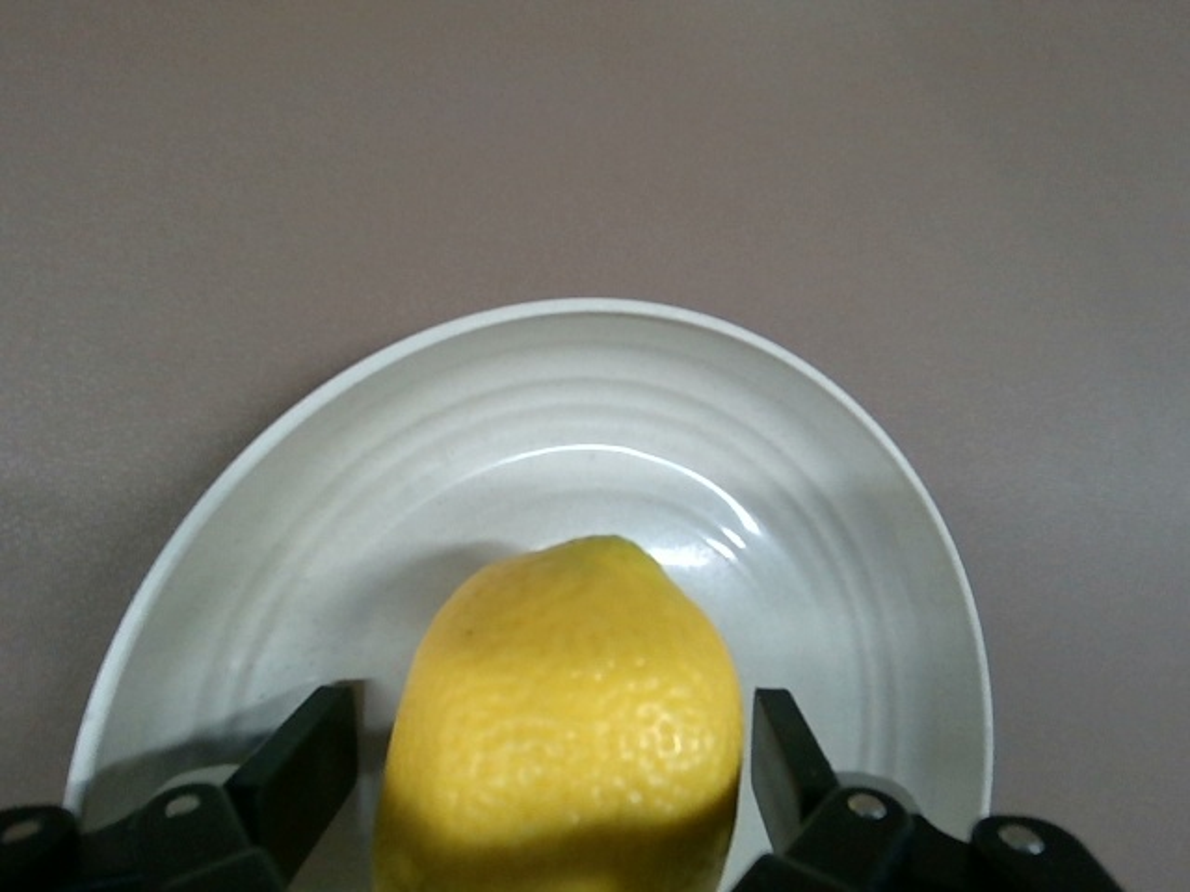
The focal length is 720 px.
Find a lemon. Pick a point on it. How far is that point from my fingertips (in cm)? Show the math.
Where the fingertips would meet: pixel (555, 726), depth ≈ 16.4 cm
Lemon: pixel (556, 727), depth ≈ 10.2 cm
Ahead = object depth - fingertip depth = 10.2 - 16.4 = -6.2 cm
Right of the fingertips ≈ 0.4 cm
Down from the fingertips ≈ -2.3 cm
Distance = √(ahead² + right² + down²) = √((-6.2)² + 0.4² + (-2.3)²) = 6.6 cm
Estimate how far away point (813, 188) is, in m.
0.207
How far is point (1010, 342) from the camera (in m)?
0.231
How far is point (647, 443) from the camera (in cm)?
16.7
